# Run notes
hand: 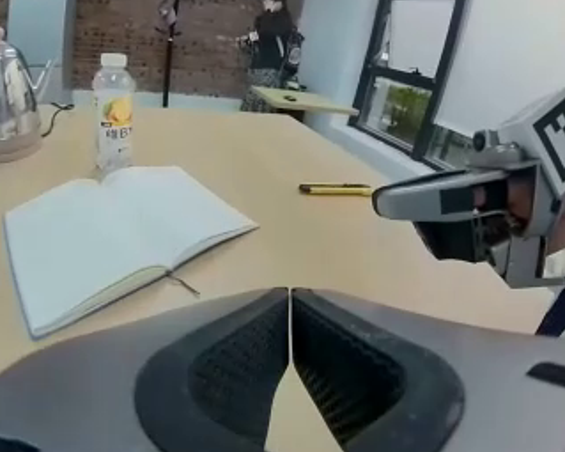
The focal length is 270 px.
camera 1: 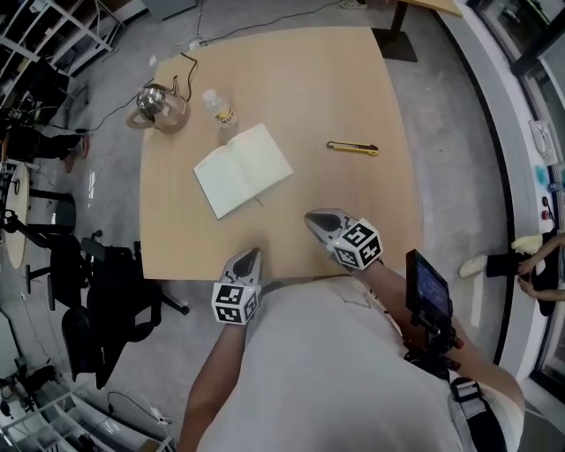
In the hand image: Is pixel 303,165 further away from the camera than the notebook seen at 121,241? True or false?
True

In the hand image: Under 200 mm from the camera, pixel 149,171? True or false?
False

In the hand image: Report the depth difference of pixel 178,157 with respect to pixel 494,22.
Roughly -679 mm.

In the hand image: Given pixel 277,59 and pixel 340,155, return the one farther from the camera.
It's pixel 277,59.

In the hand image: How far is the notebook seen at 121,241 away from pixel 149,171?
Approximately 175 mm.

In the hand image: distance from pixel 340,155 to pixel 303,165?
Around 170 mm.

